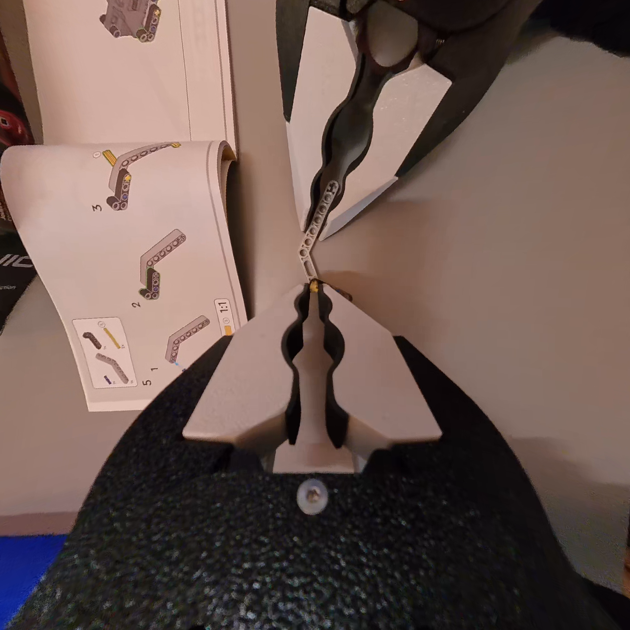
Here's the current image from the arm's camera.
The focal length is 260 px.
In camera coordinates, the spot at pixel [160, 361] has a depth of 193 millimetres.
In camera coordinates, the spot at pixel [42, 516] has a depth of 212 millimetres.
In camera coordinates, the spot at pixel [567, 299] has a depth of 194 millimetres.
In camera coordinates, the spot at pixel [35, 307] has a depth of 192 millimetres.
